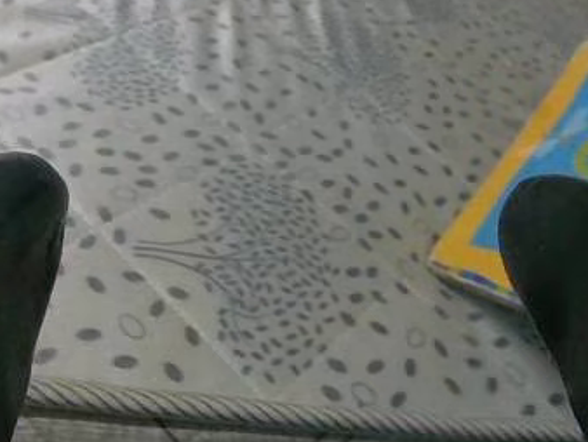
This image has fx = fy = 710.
The actual distance between the spot at pixel (258, 94) and the spot at pixel (477, 145) is close to 15 centimeters.
From the viewpoint of this photo, the spot at pixel (557, 347) is 9 centimeters away.
The spot at pixel (143, 79) has a depth from the camera of 38 centimeters.
Measured in 3D, the distance from the spot at pixel (143, 79) to the spot at pixel (557, 347) is 32 centimeters.
From where the picture was taken, the spot at pixel (305, 441) is about 29 centimeters away.
The distance between the lens and the spot at pixel (472, 120) is 47 centimeters.
As far as I can tell, the spot at pixel (258, 94) is 41 centimeters from the camera.
